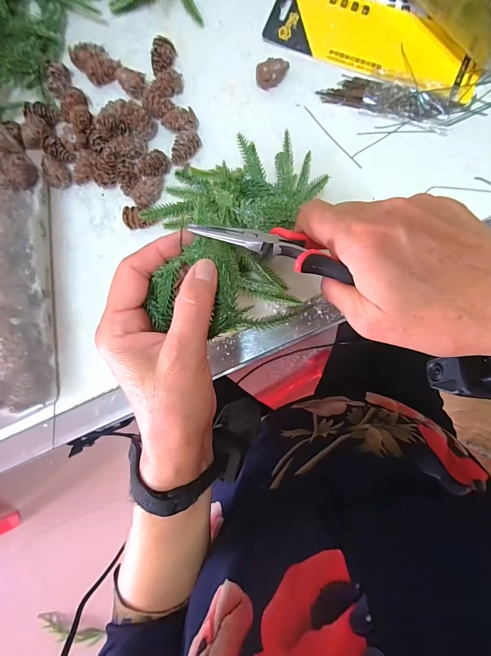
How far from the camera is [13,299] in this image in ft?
0.926

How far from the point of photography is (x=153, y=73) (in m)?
0.341

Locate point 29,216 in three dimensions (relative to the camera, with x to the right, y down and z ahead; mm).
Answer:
(-208, -108, 316)

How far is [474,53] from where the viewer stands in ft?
1.071

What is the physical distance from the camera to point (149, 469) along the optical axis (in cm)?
20.5

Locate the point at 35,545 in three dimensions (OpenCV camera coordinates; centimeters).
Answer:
(-72.5, 74.9, 113.1)

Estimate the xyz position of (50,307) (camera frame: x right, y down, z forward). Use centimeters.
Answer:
(-19.7, -2.0, 33.1)

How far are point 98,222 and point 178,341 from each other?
0.774ft

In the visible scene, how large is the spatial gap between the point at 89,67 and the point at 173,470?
39.5 centimetres

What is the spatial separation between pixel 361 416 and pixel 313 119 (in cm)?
31.8

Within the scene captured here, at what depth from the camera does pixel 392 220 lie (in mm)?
164

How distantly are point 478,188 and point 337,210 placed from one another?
236mm

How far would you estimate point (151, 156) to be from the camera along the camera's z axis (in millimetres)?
323

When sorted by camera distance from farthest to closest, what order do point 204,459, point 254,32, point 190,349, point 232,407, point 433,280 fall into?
point 254,32 > point 232,407 > point 204,459 > point 190,349 > point 433,280

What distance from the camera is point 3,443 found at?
33.0 centimetres

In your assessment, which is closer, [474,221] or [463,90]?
[474,221]

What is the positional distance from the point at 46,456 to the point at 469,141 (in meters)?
1.315

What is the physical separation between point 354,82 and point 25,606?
173.6 cm

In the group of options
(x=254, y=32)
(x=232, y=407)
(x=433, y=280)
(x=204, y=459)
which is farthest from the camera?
(x=254, y=32)

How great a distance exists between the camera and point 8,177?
12.12 inches

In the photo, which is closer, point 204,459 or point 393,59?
point 204,459

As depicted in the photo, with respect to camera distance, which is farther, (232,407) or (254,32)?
(254,32)

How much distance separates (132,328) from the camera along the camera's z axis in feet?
0.617
